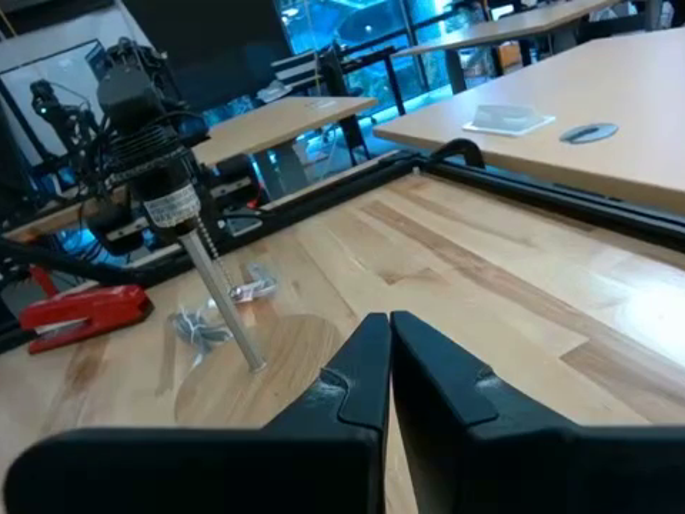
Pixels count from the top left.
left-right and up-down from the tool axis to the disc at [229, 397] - 4 in to the left, then 7 in down.
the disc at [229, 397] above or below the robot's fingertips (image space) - Below.
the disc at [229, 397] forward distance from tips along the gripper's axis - 7 in.
